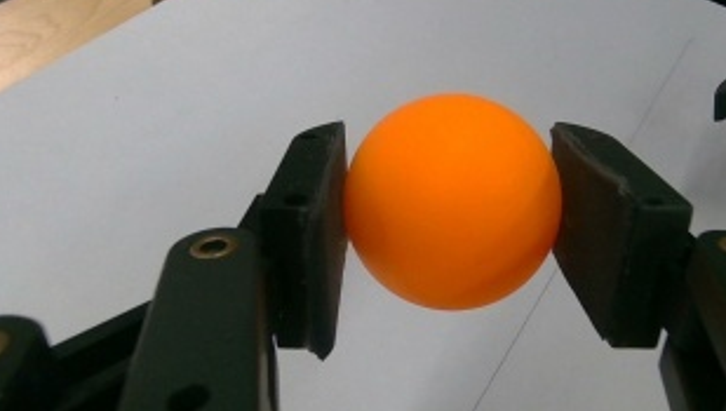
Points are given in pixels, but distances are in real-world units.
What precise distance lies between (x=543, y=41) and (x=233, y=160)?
0.225 metres

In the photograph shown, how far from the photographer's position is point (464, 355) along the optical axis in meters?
0.222

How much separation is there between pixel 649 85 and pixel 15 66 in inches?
16.24

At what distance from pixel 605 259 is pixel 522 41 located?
297 millimetres

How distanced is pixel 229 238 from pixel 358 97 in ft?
0.777

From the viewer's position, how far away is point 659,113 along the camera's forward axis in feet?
1.018

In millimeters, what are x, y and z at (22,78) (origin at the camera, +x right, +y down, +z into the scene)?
(-211, -79, 341)

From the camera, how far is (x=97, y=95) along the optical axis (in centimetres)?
30.3

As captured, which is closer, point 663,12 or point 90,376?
point 90,376

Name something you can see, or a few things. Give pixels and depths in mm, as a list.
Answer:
- orange ball (454, 200): 87 mm

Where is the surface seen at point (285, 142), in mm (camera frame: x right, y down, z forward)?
(-42, -35, 286)

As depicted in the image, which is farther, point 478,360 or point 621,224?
point 478,360

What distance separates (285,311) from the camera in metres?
0.087

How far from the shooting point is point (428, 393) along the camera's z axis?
0.697 feet

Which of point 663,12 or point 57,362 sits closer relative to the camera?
point 57,362

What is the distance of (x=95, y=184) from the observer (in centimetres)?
26.8

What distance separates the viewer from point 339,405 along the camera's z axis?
0.688 ft

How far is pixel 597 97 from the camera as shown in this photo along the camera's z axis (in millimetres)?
316
